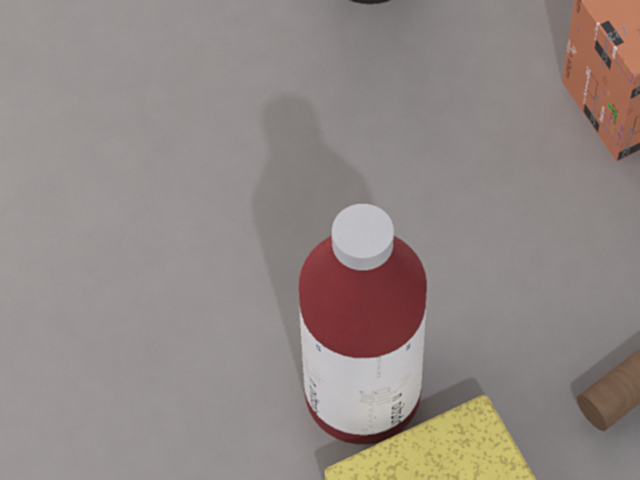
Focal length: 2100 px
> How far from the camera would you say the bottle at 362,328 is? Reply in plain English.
About 1.06 metres from the camera.
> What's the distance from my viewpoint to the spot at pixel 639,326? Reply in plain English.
It's roughly 1.21 metres from the lens.
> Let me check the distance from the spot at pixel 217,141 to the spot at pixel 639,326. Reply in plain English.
Around 0.28 metres.
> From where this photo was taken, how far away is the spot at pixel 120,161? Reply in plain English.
Roughly 1.27 metres from the viewpoint.
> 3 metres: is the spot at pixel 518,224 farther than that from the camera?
nope
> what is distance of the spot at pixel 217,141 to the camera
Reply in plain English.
About 1.27 metres from the camera.
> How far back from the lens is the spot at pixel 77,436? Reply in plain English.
1.19 metres or so.
